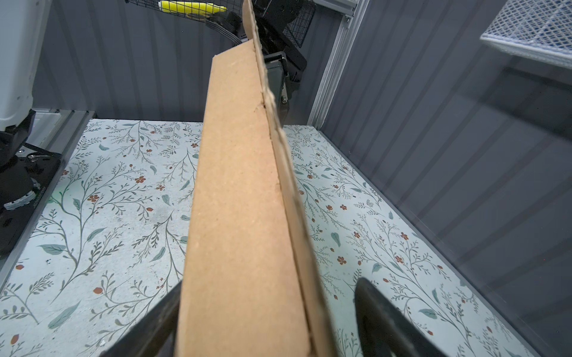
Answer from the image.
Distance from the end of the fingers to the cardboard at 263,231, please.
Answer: ~1.5 in.
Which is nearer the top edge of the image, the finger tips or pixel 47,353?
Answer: The finger tips.
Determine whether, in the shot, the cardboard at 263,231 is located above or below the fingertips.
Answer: Above.
